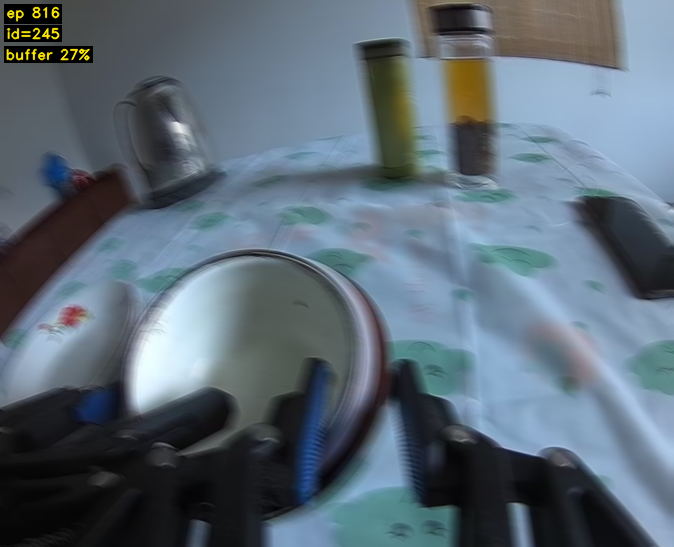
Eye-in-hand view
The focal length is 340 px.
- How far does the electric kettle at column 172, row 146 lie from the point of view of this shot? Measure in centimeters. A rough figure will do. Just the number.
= 54
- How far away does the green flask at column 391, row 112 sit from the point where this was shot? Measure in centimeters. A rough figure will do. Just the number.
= 38
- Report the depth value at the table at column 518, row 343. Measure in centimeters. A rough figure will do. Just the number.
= 18
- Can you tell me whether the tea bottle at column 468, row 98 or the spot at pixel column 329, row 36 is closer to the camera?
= tea bottle at column 468, row 98
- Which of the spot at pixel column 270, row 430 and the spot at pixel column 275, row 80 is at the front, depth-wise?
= spot at pixel column 270, row 430
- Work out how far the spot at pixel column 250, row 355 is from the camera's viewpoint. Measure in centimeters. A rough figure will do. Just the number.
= 17
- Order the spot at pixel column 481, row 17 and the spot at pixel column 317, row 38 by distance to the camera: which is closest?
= spot at pixel column 481, row 17
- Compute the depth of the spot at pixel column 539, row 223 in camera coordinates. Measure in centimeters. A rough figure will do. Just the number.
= 28
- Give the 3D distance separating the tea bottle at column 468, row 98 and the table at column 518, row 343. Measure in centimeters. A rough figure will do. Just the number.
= 27
